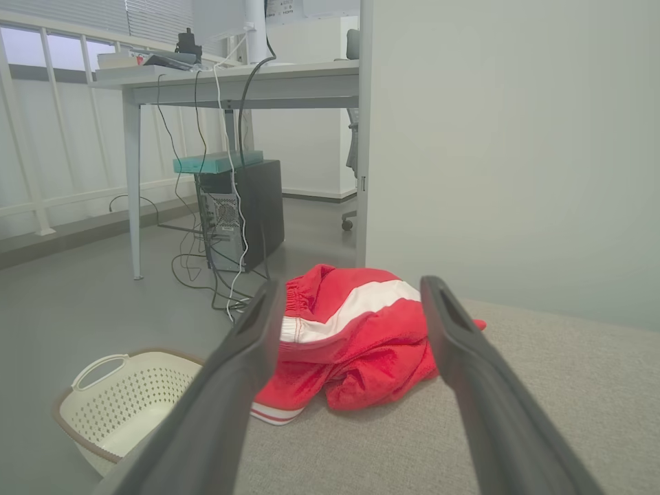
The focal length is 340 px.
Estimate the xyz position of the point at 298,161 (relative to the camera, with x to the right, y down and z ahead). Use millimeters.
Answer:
(-257, -717, 2905)

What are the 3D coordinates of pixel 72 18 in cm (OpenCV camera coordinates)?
(-136.0, -121.0, 186.5)

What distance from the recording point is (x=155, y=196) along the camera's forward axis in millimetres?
2378

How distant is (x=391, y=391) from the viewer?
0.27m

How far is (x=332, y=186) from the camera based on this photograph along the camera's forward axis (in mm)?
2848

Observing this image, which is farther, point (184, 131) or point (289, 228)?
point (184, 131)

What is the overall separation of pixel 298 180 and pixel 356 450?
2.83 m

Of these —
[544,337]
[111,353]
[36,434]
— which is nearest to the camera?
[544,337]

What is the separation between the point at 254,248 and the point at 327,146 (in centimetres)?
148.9

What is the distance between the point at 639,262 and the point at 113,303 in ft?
5.25

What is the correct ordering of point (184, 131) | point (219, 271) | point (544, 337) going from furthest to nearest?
1. point (184, 131)
2. point (219, 271)
3. point (544, 337)

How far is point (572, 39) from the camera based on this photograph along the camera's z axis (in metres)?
0.55

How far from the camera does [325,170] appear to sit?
2.82m

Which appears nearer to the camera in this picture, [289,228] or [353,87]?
[353,87]

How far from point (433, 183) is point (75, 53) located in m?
2.14

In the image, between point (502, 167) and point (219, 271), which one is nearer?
point (502, 167)

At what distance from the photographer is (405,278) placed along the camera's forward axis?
32.33 inches

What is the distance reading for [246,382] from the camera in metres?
0.07

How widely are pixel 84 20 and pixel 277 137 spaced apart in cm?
137.8

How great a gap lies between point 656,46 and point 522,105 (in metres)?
0.22

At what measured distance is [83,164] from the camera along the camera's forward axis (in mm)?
2004

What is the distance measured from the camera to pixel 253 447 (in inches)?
10.38

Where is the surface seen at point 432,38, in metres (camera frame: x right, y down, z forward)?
(0.198, -0.406, 0.652)
